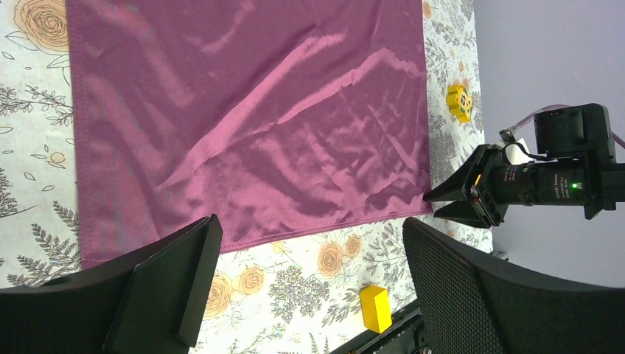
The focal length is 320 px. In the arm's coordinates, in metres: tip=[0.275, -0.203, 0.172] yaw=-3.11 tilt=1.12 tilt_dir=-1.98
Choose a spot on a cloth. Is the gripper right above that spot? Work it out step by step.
Cloth: pixel (250, 106)
Going straight down, the gripper lands at: (186, 213)
Gap right in the image ≈ 0.058 m
Gap up in the image ≈ 0.105 m
Image right, in the arm's axes = (cos(yaw), sin(yaw)) = (cos(-3.11), sin(-3.11)) = (-1.000, -0.032)
Image up, in the arm's axes = (-sin(yaw), cos(yaw)) = (0.032, -1.000)
Move = gap right × image right + gap up × image up = 0.058 × (-1.000, -0.032) + 0.105 × (0.032, -1.000) = (-0.055, -0.107) m
Goal = tip + move = (0.275, -0.203) + (-0.055, -0.107) = (0.220, -0.310) m
Distance to move = √((-0.055)² + (-0.107)²) = 0.120 m
Lined up (within 0.02 m)? 0.120 ≥ 0.02, so no
